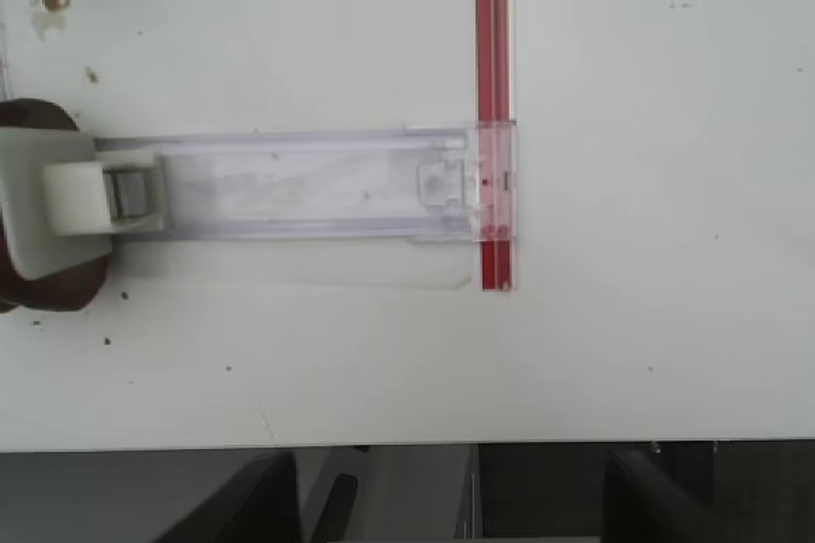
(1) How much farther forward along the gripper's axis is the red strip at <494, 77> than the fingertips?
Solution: That'd be 5.3 in.
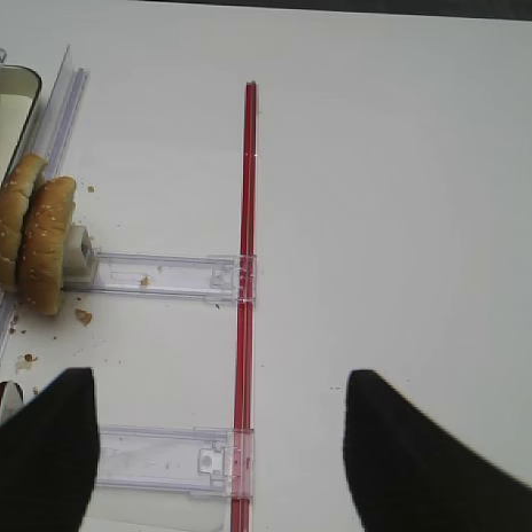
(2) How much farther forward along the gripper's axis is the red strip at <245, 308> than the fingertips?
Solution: That'd be 9.9 in.
